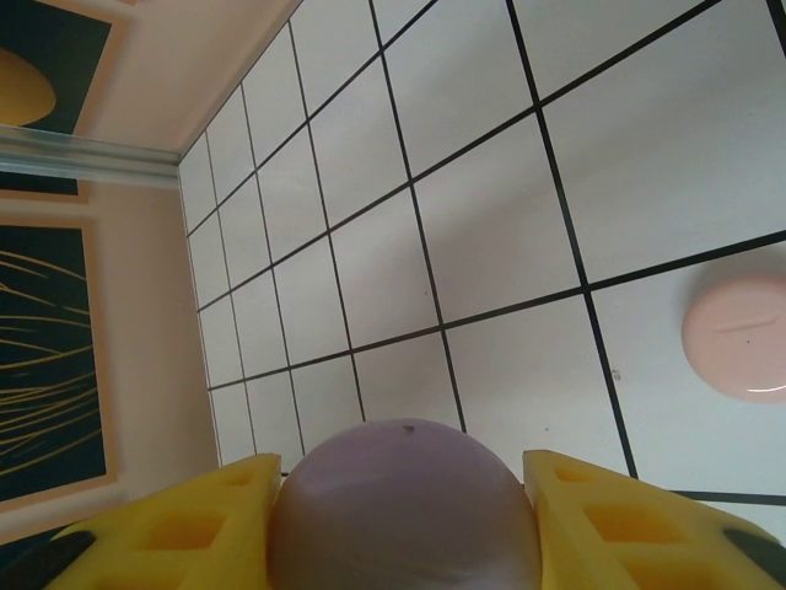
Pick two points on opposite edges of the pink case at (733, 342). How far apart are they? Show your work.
Real size ≈ 4.5 cm
Edges: (733, 279), (733, 397)
Size in the image = 397 - 279 = 118 px
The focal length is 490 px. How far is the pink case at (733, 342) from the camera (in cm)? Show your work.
Distance from the camera = focal length * real size / size in the image = 490 * 4.5 / 118 = 18.7 cm
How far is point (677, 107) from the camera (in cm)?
20.8
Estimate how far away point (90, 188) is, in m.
0.64
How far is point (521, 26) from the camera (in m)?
0.26
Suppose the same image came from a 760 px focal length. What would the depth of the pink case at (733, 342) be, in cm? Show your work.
Distance from the camera = focal length * real size / size in the image = 760 * 4.5 / 118 = 29.0 cm
